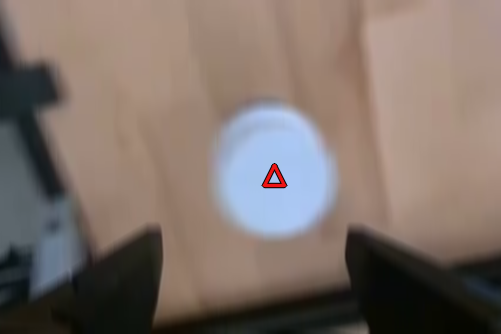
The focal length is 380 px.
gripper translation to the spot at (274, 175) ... 0.8cm right / 0.8cm up / 3.5cm forward
